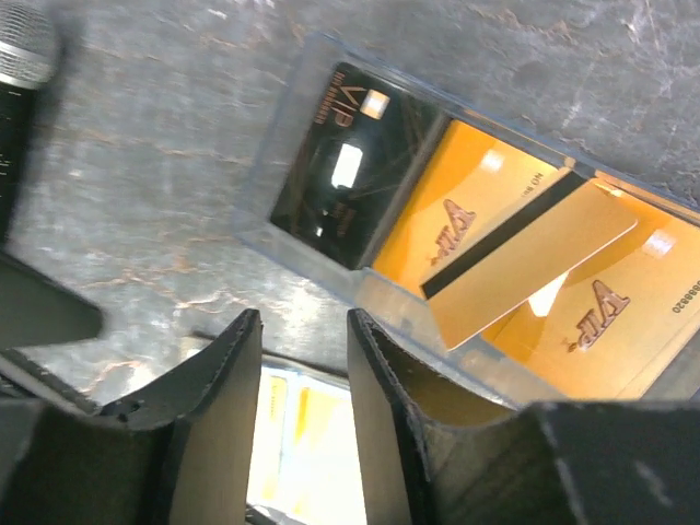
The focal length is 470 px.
**Relative position in the image: is the orange-gold credit card at [598, 333] right or left of the black credit card at [376, 128]?**
Right

**Tell me whether the black credit card at [376, 128] needs to go down or up in the image to reach the orange-gold credit card at [598, 333].**
Down

